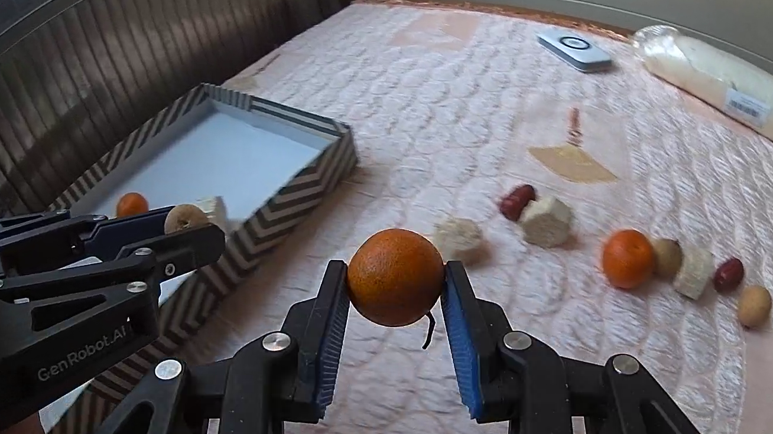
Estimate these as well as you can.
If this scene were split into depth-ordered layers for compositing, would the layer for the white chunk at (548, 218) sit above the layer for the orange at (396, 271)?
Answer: no
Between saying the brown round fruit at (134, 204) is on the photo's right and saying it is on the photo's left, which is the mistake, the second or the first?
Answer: the first
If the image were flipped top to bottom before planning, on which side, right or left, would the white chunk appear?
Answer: right
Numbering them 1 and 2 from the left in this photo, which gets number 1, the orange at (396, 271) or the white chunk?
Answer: the orange
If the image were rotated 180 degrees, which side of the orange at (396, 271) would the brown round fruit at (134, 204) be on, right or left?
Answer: right
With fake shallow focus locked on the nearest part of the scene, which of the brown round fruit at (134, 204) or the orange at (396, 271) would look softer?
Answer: the brown round fruit
